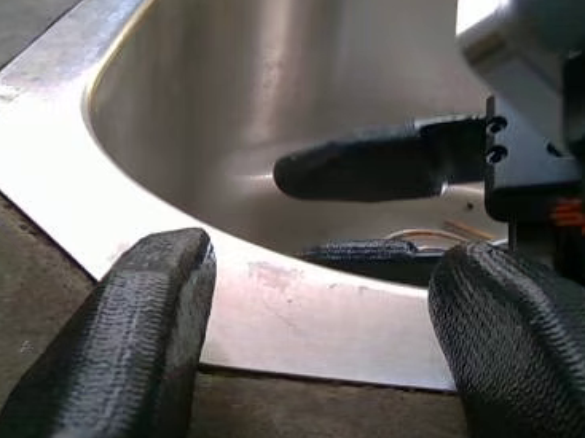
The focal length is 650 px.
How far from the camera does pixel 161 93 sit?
1.020 feet

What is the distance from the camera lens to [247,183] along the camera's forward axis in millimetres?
493

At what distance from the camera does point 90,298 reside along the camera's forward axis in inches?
3.31

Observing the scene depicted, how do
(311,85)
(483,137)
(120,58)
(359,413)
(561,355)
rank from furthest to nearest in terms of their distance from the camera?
(311,85), (120,58), (483,137), (359,413), (561,355)

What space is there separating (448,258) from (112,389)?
0.183 ft

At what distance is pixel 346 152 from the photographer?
212mm

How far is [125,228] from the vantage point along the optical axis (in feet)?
0.41

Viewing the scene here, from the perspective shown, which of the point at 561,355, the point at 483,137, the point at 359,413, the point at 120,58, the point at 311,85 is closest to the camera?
the point at 561,355

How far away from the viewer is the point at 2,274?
0.363 feet

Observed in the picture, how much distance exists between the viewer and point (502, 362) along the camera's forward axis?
80 millimetres

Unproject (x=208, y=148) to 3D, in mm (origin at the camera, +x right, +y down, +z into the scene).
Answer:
(-58, -48, 443)

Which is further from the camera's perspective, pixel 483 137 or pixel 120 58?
pixel 120 58

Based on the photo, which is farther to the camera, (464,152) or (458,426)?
(464,152)

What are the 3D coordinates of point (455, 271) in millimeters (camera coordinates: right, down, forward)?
(24, 8, 97)

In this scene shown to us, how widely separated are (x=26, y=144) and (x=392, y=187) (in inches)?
4.52

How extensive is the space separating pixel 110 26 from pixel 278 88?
0.27 meters

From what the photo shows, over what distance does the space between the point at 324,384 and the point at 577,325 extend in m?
0.04

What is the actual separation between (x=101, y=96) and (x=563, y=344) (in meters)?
0.16

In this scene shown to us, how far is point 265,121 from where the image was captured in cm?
50.8

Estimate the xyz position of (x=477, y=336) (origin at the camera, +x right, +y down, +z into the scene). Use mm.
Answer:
(25, 16, 88)

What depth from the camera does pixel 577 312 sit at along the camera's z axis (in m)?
0.07

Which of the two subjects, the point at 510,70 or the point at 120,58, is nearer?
the point at 510,70

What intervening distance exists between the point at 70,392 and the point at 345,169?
0.16 meters
